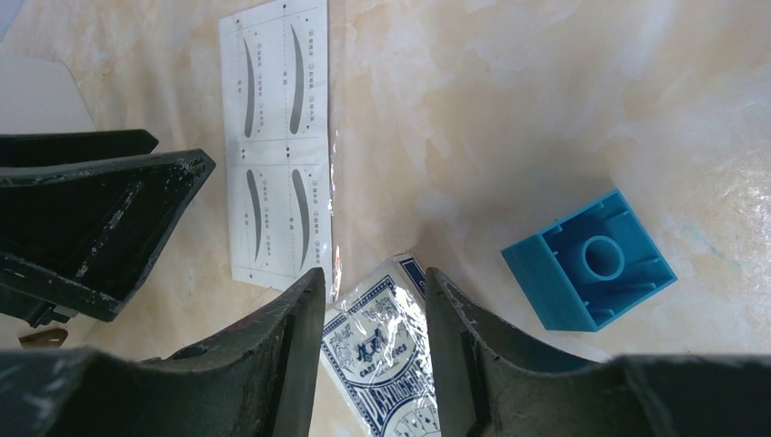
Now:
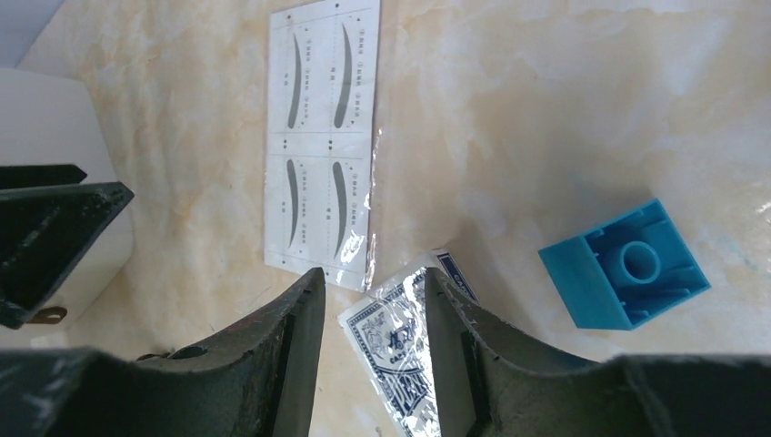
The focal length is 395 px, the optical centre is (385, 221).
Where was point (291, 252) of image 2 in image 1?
[257, 266]
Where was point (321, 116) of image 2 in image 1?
[276, 122]
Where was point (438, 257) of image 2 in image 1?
[401, 263]
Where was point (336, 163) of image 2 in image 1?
[295, 171]
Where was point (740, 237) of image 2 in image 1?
[705, 224]
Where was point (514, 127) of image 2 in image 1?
[469, 122]
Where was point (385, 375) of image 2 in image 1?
[356, 389]
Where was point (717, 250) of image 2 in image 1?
[683, 240]
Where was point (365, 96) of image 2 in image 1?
[318, 99]
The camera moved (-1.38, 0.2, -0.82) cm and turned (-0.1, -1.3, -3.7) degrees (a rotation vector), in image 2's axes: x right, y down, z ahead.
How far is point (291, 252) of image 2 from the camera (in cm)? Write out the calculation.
In image 1: (257, 266)
Lens distortion: small
Without the rotation = (257, 266) rotated by (0.1, 1.3, 3.7) degrees = (264, 257)
Disparity in x = 264 − 291 = -27 px
Pixels from centre = 264 − 385 = -121 px
Depth = (focal length × move right − pixels from centre × move ahead) / disparity = (395 × (-1.38) − (-121) × (-0.82)) / (-27) = (-545.1 − 99.22) / (-27) = -644.32 / (-27) = 23.9 cm
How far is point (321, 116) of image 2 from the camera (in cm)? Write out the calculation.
In image 1: (276, 122)
Lens distortion: small
Without the rotation = (276, 122) rotated by (0.1, 1.3, 3.7) degrees = (292, 115)
Disparity in x = 292 − 321 = -29 px
Pixels from centre = 292 − 385 = -93 px
Depth = (focal length × move right − pixels from centre × move ahead) / disparity = (395 × (-1.38) − (-93) × (-0.82)) / (-29) = (-545.1 − 76.26) / (-29) = -621.36 / (-29) = 21.4 cm
